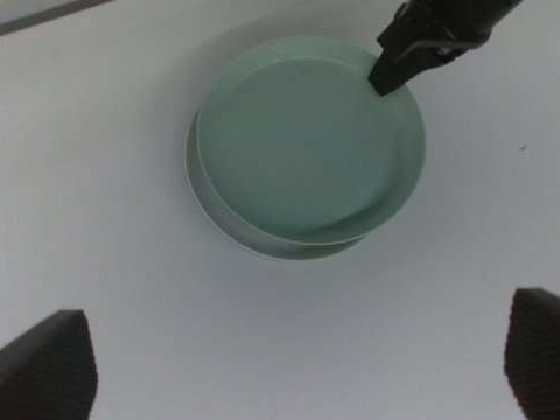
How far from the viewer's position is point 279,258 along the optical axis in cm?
44.0

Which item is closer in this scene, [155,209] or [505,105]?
[155,209]

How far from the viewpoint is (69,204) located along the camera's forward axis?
42.8 cm

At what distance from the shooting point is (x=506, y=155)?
526mm

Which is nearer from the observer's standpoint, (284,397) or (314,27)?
(284,397)

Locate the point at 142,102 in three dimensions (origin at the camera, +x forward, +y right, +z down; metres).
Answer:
(0.475, -0.123, -0.097)

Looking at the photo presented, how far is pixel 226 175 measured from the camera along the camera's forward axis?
462 millimetres

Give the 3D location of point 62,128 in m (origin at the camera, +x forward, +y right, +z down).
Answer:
(0.451, -0.185, -0.069)

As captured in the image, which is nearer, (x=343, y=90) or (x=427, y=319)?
(x=427, y=319)

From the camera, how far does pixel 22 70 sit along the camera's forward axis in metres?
0.465

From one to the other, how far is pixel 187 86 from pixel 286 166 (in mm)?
118

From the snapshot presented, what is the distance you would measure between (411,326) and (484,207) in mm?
141

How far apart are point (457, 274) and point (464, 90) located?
0.195 m

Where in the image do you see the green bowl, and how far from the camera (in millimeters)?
(306, 140), 487 millimeters

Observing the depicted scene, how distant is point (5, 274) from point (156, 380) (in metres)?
0.140

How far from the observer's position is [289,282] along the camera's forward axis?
1.448ft

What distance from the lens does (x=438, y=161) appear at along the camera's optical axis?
0.509 metres

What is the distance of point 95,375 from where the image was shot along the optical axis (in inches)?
4.74
